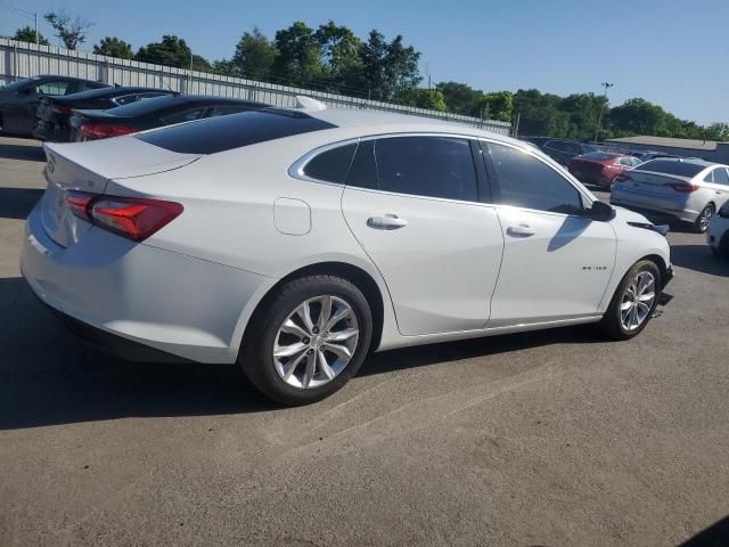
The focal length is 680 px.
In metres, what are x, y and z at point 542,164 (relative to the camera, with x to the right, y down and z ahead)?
(1.27, -0.77, 4.82)

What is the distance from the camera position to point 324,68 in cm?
6588

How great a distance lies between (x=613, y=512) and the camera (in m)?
3.10

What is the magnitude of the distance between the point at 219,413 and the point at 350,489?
3.08 feet

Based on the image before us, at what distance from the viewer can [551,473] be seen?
338 cm

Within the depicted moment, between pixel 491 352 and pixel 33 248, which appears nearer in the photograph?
pixel 33 248

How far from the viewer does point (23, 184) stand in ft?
31.9

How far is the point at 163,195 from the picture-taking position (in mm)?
3195

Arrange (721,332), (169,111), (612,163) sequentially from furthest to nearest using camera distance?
1. (612,163)
2. (169,111)
3. (721,332)

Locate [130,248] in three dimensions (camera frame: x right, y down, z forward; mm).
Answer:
(-1084, -113, 3143)

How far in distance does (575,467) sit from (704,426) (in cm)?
121

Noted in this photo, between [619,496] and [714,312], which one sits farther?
[714,312]

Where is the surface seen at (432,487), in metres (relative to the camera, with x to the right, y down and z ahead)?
(0.31, 0.99, 3.13)

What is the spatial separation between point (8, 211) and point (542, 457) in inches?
268

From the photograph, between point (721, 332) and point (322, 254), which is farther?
point (721, 332)

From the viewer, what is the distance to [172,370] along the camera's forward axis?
4078 millimetres

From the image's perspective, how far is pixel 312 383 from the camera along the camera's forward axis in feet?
12.3

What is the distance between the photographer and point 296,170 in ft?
11.9

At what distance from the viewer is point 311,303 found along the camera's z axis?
3633mm

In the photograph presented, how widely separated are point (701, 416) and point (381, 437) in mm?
2174

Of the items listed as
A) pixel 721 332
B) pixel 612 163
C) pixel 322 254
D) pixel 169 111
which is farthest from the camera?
pixel 612 163

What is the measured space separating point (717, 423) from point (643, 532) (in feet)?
5.18

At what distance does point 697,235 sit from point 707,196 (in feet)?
2.66
